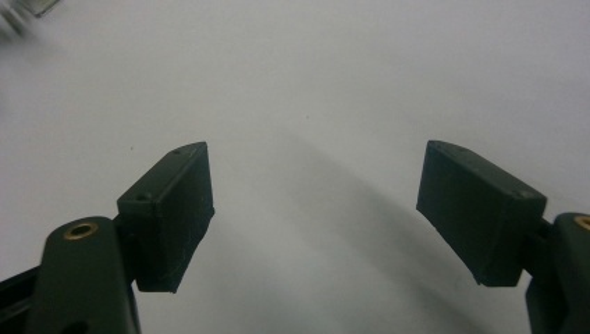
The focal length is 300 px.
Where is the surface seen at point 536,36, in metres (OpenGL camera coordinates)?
(0.119, 0.064, -0.147)

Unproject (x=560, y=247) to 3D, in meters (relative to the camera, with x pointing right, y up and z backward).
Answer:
(0.054, -0.016, -0.061)

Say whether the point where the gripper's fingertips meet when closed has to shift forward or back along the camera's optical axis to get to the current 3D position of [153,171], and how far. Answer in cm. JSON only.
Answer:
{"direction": "back", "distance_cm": 3.0}

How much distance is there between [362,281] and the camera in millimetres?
115

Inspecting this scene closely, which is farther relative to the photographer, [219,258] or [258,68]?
[258,68]

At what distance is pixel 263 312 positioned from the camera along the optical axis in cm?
12.0

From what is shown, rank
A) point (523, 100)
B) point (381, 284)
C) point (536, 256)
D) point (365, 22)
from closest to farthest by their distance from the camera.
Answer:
point (536, 256)
point (381, 284)
point (523, 100)
point (365, 22)

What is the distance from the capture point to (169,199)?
0.239 ft

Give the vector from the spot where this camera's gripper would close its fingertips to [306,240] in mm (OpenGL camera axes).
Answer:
(-3, -22, -16)

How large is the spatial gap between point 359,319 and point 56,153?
0.713 ft

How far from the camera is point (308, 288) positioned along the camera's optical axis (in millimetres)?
119

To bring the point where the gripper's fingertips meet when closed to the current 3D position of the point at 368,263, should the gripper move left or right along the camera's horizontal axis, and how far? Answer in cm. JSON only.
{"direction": "right", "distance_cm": 2.0}

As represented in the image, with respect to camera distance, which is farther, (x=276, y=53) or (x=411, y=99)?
(x=276, y=53)

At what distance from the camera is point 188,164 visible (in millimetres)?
85

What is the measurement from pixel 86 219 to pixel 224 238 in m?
0.07

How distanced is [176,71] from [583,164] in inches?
8.72

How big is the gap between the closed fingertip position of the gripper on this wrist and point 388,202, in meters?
0.03

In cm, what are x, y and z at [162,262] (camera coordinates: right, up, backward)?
(-3.2, -2.3, -7.2)

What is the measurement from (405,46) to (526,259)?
12.8cm

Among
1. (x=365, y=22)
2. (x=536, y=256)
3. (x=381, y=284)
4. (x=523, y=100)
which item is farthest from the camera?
(x=365, y=22)

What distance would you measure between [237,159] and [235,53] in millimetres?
80

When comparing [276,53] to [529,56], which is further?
[276,53]

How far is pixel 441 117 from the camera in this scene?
14.0cm

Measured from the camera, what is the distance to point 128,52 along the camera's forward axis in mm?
232

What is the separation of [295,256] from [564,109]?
0.428 ft

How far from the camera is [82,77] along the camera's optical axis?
0.773ft

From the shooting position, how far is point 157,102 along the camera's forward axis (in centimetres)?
19.6
